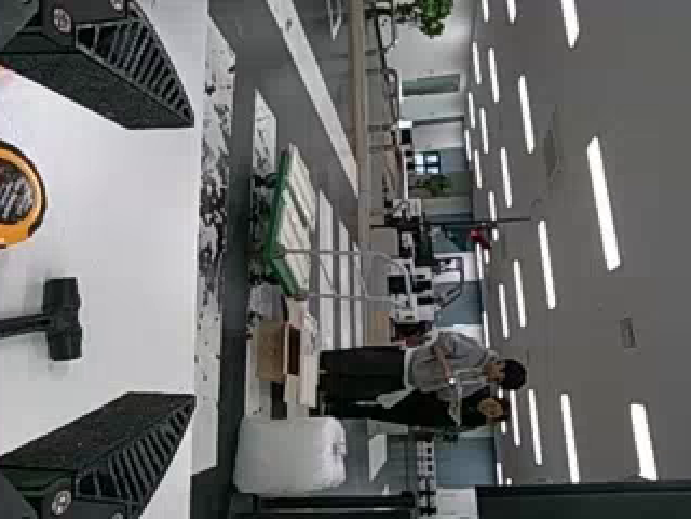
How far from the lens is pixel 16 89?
395 mm

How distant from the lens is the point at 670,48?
9.941 feet

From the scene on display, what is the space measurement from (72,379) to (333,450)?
2129mm

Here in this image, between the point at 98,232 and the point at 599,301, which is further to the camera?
the point at 599,301

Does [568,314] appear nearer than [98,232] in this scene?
No

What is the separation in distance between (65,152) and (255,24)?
316.1 cm

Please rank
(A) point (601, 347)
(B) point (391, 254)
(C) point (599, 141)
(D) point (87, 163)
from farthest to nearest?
(B) point (391, 254) > (A) point (601, 347) > (C) point (599, 141) > (D) point (87, 163)

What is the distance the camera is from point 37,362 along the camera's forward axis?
0.395 m

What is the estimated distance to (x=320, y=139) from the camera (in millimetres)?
4901

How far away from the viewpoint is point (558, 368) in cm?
656.2

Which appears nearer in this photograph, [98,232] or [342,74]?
[98,232]

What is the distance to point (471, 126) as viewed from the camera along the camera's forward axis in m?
10.249

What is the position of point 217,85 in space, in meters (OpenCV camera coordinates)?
(-0.685, -0.933, 2.534)

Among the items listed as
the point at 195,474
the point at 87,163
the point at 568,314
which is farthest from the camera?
the point at 568,314

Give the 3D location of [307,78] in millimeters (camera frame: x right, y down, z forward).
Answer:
(-364, -1765, 4589)

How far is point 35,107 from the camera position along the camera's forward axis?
0.413 m

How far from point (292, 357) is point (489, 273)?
26.807 feet

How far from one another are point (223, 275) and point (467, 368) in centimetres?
197.5

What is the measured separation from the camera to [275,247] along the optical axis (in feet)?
8.603

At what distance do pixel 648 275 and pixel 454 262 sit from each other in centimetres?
745.6

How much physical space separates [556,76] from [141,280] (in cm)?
630.9

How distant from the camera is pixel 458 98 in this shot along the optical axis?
1060.0cm

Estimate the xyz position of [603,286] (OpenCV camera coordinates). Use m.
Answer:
(2.562, 0.268, 4.526)
